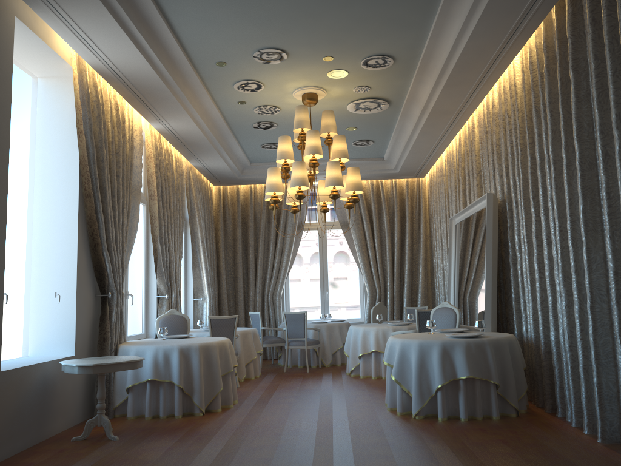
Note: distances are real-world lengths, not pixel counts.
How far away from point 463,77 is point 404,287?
6.25m

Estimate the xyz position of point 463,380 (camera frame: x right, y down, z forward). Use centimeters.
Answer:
(162, 156, 568)

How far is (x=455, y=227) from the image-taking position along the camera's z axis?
29.9 feet

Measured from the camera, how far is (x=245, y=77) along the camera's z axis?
23.9 feet

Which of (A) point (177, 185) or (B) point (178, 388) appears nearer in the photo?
(B) point (178, 388)

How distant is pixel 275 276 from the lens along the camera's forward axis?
12.3 meters

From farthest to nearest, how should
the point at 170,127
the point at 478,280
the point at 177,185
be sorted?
the point at 177,185 > the point at 170,127 > the point at 478,280

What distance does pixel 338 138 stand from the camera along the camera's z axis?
7499 mm

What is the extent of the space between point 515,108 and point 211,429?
17.2ft

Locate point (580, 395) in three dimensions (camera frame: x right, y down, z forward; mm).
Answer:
(2622, 1580, 5219)

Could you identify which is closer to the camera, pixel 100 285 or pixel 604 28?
pixel 604 28

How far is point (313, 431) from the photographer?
5357mm

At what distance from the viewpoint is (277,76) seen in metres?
7.27

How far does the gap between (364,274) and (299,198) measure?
551 centimetres

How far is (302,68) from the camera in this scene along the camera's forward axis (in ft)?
23.2

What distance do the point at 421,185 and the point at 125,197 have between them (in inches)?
293

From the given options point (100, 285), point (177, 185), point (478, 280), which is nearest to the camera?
point (100, 285)

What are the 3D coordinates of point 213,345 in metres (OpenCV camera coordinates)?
(-1.20, 1.38, 6.61)

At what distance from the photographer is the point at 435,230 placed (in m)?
11.7

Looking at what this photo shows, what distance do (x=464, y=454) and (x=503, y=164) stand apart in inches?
160

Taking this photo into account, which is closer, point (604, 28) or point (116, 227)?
point (604, 28)

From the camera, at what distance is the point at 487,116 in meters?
7.76

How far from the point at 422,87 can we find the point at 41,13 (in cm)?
488
